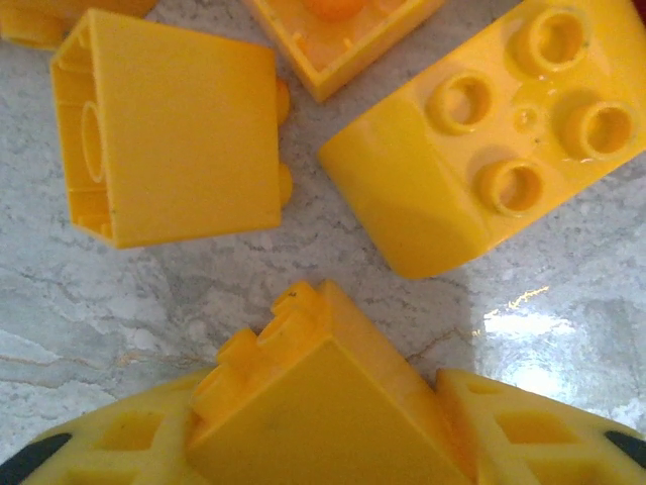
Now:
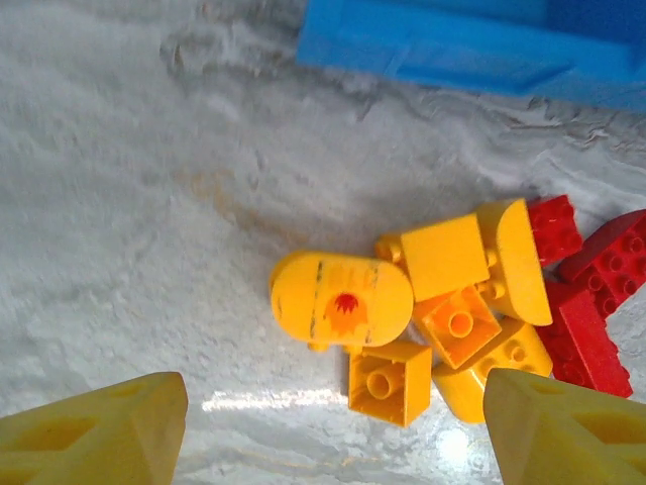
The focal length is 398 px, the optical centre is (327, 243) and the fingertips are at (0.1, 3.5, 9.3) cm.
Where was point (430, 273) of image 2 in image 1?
out of view
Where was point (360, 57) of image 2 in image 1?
out of view
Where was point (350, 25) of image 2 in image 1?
out of view
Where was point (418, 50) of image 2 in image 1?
out of view
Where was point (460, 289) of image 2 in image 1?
out of view
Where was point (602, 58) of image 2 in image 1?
out of view
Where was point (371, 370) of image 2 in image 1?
[82, 105]
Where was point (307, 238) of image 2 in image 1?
out of view
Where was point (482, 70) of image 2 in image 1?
out of view
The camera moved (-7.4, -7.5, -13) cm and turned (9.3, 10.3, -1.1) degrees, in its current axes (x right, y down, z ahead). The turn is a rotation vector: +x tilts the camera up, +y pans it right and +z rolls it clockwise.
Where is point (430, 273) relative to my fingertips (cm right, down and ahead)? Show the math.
In image 1: out of view, so can't triangulate
Estimated depth ≈ 17.9 cm
Right of the camera = (x − centre x) × depth / focal length = (430 − 327) × 17.9 / 398 = 4.6 cm
Down from the camera = (y − centre y) × depth / focal length = (273 − 243) × 17.9 / 398 = 1.3 cm
From the fingertips = (right, down, depth) − fingertips = (4.6, 1.3, 17.9) − (0.1, 3.5, 9.3) = (4.5, -2.2, 8.6) cm
If I closed now, would that point be between the fingertips? no
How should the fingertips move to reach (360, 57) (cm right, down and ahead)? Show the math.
In image 1: out of view, so can't triangulate
Estimated depth ≈ 16.4 cm
Right of the camera = (x − centre x) × depth / focal length = (360 − 327) × 16.4 / 398 = 1.4 cm
Down from the camera = (y − centre y) × depth / focal length = (57 − 243) × 16.4 / 398 = -7.7 cm
From the fingertips = (right, down, depth) − fingertips = (1.4, -7.7, 16.4) − (0.1, 3.5, 9.3) = (1.3, -11.2, 7.1) cm
If I closed now, would that point be between the fingertips? no
